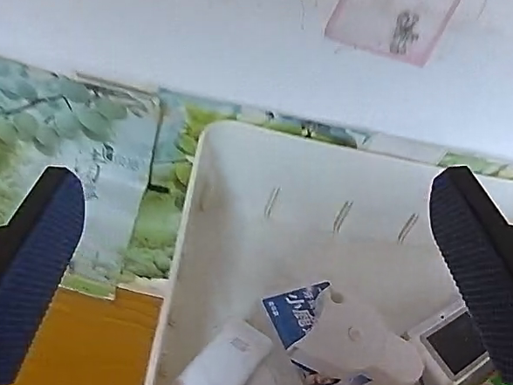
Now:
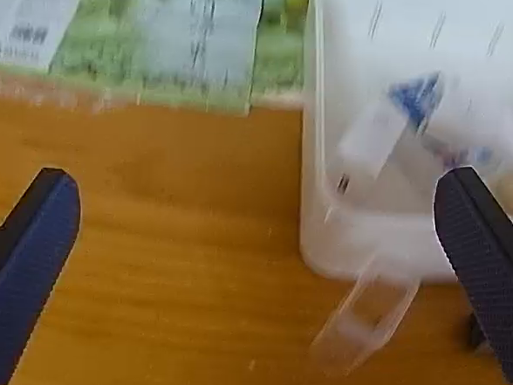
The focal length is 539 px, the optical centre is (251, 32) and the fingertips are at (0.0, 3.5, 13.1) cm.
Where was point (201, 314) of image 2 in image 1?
out of view
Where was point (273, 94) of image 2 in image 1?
[144, 280]
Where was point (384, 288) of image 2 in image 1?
out of view
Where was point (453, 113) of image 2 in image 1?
[330, 335]
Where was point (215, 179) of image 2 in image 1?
[66, 368]
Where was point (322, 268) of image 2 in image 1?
out of view
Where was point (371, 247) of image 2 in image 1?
out of view
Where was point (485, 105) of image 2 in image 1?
[368, 330]
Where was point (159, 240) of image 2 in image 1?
out of view
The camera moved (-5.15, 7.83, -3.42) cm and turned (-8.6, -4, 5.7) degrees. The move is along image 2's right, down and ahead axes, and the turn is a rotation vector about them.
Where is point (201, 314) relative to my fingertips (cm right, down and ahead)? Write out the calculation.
Match in image 1: out of view, so can't triangulate
Depth ≈ 26.7 cm
Right of the camera ≈ -2.7 cm
Down from the camera ≈ 15.6 cm
Offset = (right, down, depth) − fingertips = (-2.7, 15.6, 26.7) − (0.0, 3.5, 13.1) = (-2.7, 12.1, 13.6) cm
Between the fingers? no
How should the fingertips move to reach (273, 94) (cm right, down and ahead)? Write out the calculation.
Match in image 1: (144, 280)
Lens distortion: too large to triangulate
Depth ≈ 39.8 cm
Right of the camera = (x − centre x) × depth / focal length = (273 − 251) × 39.8 / 539 = 1.6 cm
Down from the camera = (y − centre y) × depth / focal length = (94 − 32) × 39.8 / 539 = 4.6 cm
Offset = (right, down, depth) − fingertips = (1.6, 4.6, 39.8) − (0.0, 3.5, 13.1) = (1.6, 1.1, 26.7) cm
Between the fingers? no
